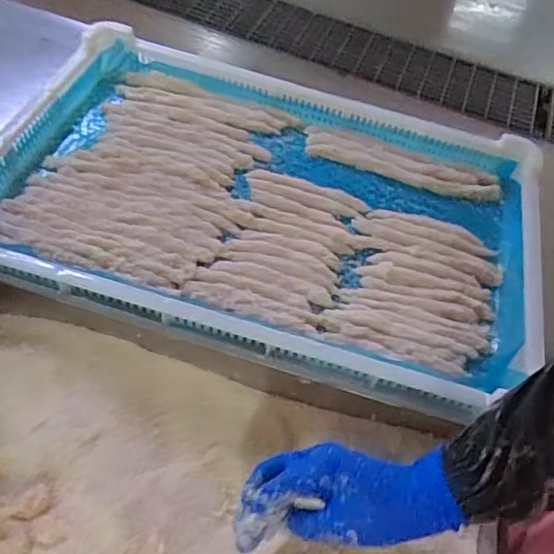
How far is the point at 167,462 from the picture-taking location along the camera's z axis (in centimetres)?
51.8

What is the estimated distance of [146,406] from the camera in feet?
1.784

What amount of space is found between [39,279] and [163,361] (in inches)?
5.36

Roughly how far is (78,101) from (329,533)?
1.955ft

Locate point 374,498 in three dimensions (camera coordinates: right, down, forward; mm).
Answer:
(69, 156, 411)

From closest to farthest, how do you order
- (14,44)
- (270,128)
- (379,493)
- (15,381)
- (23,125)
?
(379,493), (15,381), (23,125), (270,128), (14,44)

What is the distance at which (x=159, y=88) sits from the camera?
30.07 inches

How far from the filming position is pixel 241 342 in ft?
1.724

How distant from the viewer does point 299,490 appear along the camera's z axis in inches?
16.50

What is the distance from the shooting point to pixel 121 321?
1.800 feet

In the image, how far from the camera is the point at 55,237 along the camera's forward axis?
1.941 feet

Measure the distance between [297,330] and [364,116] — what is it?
337mm

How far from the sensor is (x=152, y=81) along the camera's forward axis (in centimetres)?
76.7

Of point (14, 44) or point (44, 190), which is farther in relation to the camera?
point (14, 44)

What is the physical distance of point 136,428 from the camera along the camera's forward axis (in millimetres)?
528

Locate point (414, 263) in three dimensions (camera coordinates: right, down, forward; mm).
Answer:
(148, -14, 629)

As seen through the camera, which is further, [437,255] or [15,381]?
[437,255]

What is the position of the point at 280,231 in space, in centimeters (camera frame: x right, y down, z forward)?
(0.4, -4.9, 63.7)

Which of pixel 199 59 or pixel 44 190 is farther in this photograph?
pixel 199 59

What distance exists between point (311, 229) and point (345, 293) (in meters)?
0.086

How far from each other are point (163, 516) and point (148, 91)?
0.522 m

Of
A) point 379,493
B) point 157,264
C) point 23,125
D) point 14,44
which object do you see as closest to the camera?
point 379,493

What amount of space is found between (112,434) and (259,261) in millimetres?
217
